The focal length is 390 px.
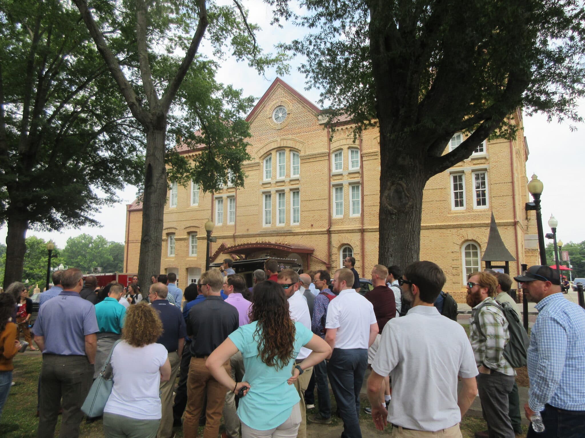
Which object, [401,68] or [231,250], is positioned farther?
[231,250]

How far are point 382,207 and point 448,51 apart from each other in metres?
3.64

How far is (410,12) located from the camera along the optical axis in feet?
26.1

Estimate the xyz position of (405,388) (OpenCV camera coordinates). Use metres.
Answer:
(0.76, 1.14, 2.58)

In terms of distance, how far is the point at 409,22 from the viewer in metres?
8.14

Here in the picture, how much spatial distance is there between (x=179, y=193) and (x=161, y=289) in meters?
26.4

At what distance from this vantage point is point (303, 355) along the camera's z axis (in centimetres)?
508

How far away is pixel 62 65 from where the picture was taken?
1481 cm

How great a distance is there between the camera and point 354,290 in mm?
5016

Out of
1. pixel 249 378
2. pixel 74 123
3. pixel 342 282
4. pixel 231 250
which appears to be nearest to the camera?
pixel 249 378

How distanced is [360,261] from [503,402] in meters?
18.6

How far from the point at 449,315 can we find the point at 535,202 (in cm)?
584

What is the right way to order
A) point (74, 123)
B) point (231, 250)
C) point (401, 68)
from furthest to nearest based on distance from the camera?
point (231, 250)
point (74, 123)
point (401, 68)

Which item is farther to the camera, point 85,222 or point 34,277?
point 34,277

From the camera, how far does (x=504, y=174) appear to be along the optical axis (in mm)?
19781

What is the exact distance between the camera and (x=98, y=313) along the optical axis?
543cm

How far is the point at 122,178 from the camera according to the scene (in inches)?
675

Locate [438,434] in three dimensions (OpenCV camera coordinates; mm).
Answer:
(945, 1404, 2502)

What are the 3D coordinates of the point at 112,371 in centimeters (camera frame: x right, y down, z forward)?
(-160, 136, 342)

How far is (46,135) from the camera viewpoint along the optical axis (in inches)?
595

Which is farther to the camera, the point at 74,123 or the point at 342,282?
the point at 74,123

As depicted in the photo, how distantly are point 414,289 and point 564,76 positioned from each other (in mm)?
8438

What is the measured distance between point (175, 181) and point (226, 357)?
16.9 metres
